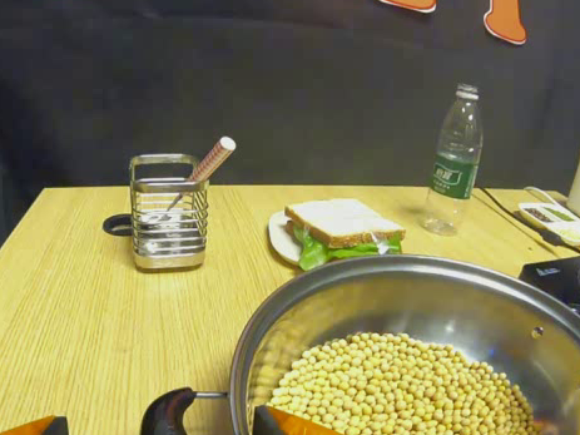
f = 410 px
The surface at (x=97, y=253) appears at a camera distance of 37 centimetres.
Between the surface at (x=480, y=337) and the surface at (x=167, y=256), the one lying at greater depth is the surface at (x=167, y=256).
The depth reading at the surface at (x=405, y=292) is 31 centimetres.
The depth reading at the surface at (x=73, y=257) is 35 centimetres.
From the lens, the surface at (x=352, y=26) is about 63 centimetres away.
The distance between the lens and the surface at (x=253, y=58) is 61 centimetres.
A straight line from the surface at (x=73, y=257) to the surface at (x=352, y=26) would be 61 centimetres long.
